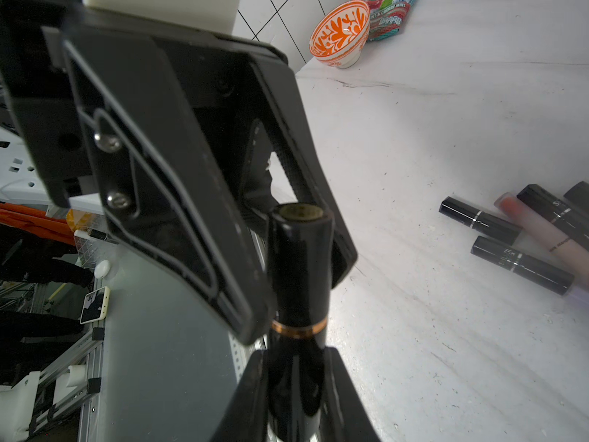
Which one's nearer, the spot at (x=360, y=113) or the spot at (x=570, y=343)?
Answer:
the spot at (x=570, y=343)
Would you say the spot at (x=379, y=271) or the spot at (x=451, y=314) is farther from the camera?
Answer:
the spot at (x=379, y=271)
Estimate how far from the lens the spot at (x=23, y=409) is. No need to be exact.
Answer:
63 centimetres
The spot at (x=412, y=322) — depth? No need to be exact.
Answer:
29 centimetres
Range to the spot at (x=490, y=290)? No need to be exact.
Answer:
26 centimetres
